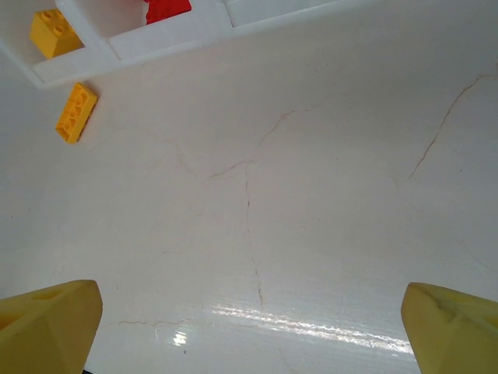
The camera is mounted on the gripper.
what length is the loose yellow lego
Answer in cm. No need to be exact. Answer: 7 centimeters
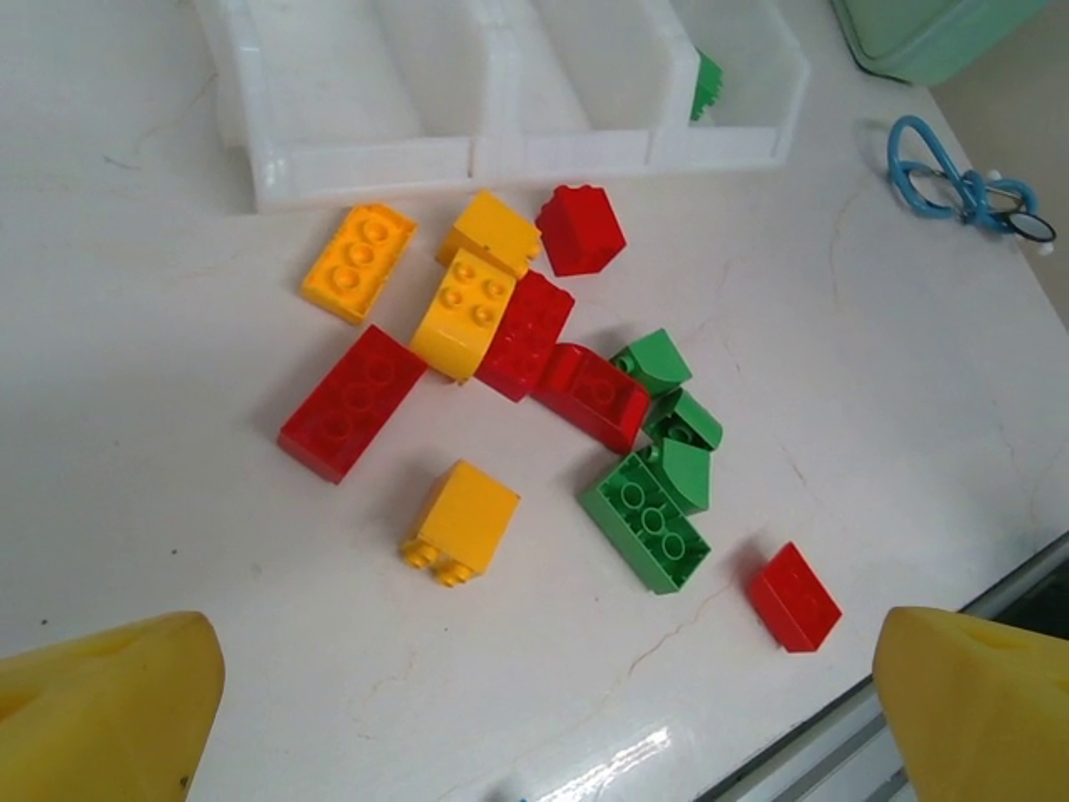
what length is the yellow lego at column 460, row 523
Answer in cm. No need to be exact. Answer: 5 centimeters
